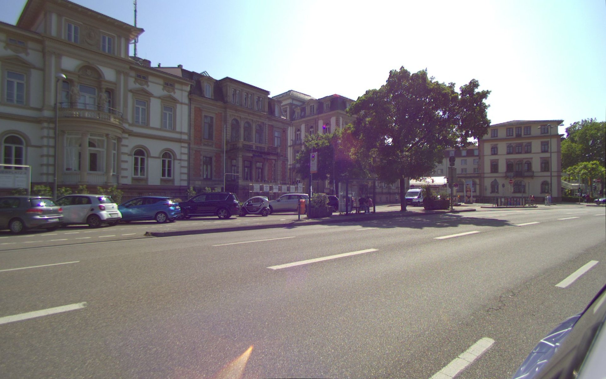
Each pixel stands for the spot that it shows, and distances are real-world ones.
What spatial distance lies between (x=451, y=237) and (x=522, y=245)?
183cm

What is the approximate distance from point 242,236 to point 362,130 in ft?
48.6

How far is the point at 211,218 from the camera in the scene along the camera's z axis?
20832mm

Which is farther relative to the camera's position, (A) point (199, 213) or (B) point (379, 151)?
(B) point (379, 151)

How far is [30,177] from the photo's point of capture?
17706 millimetres

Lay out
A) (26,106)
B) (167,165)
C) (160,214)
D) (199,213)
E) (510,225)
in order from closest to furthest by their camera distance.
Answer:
(510,225) → (160,214) → (199,213) → (26,106) → (167,165)

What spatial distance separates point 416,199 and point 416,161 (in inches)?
790

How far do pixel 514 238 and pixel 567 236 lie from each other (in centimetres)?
243

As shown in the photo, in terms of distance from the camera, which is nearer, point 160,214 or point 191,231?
point 191,231

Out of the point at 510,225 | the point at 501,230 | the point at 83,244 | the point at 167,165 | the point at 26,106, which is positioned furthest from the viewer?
the point at 167,165

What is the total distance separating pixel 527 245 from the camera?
845cm

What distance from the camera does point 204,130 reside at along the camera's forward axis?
3279 centimetres

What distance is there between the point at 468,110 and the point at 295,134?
43172 millimetres

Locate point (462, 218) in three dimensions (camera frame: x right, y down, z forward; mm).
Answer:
(9176, 1764, 17540)

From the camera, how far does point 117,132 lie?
24.0m

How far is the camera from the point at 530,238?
9.62m

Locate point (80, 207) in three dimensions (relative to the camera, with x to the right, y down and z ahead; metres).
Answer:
(-10.16, 0.95, 14.56)

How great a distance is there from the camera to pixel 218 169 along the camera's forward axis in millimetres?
33666

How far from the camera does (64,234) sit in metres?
12.0

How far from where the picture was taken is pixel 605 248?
818cm

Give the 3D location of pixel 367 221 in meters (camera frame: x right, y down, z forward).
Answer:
(3.66, 1.84, 16.72)

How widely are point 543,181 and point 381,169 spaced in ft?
190

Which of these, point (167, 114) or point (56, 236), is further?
point (167, 114)
